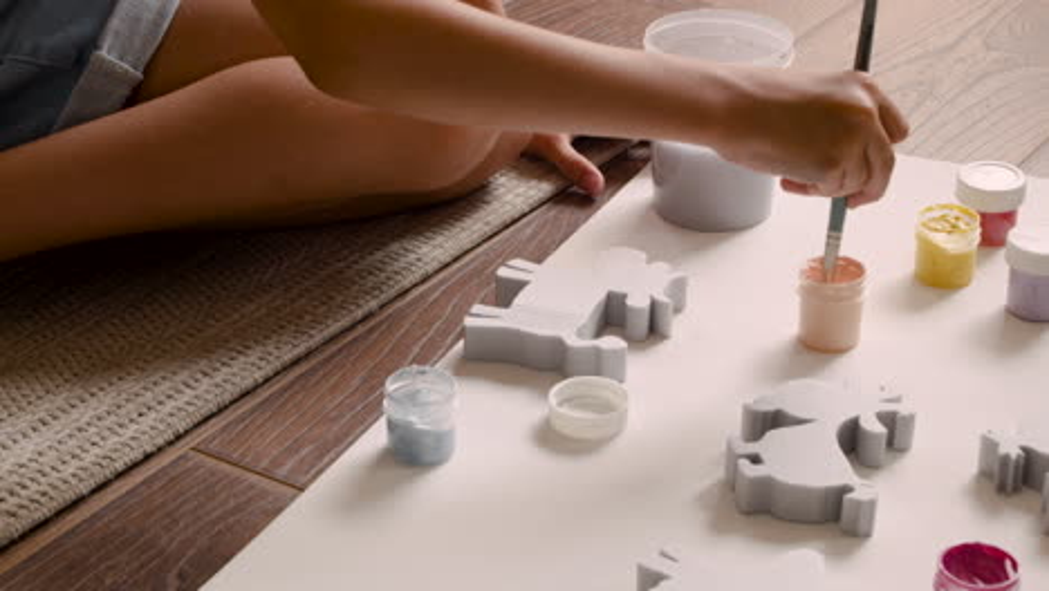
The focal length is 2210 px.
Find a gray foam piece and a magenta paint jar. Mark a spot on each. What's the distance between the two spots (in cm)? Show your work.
Gray foam piece: pixel (574, 314), depth: about 97.3 cm
Magenta paint jar: pixel (991, 198), depth: about 103.3 cm
Gap in the image plane: about 20.3 cm
Depth gap = 103.3 - 97.3 = 6.0 cm
Straight-line distance = sqrt(gap in the image plane^2 + depth gap^2) = sqrt(20.3^2 + 6.0^2) = 21.2 cm
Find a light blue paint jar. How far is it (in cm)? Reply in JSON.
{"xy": [420, 415], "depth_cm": 90.7}
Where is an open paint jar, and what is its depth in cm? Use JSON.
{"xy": [702, 166], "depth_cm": 106.9}
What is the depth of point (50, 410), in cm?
96.8
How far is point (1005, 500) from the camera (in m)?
0.878
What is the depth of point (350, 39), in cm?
89.4
